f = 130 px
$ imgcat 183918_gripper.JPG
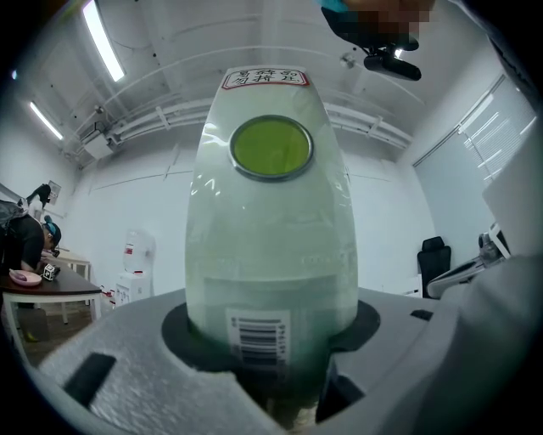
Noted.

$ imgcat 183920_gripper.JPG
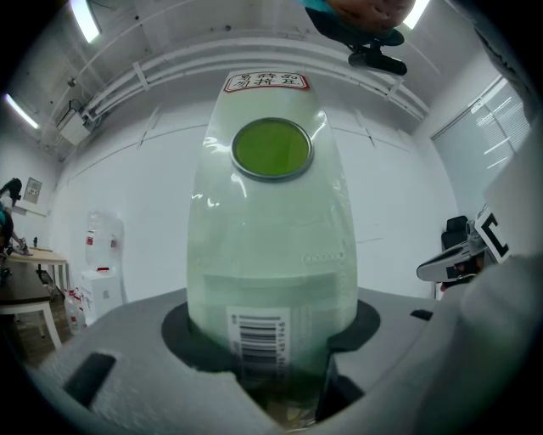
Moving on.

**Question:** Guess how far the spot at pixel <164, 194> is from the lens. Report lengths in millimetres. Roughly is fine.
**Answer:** Roughly 789mm

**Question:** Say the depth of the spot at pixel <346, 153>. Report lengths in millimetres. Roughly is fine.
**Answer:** Roughly 1004mm

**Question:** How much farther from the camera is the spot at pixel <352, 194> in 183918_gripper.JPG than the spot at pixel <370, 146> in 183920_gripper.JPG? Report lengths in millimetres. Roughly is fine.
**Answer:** 430mm

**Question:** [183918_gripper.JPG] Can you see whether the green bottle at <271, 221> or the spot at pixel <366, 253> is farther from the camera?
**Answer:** The spot at pixel <366, 253>

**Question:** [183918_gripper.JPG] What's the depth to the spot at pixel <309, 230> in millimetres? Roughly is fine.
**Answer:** Roughly 72mm

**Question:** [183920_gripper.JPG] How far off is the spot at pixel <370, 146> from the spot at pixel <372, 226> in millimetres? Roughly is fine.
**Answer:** Roughly 904mm

